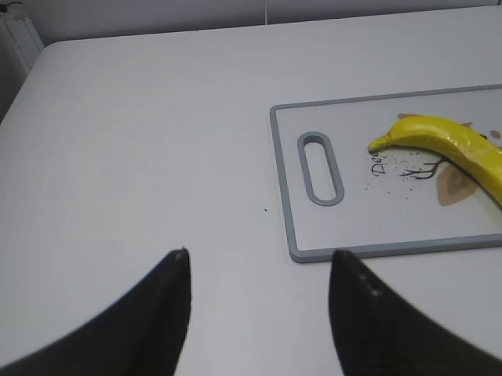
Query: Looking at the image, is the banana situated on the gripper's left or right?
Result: right
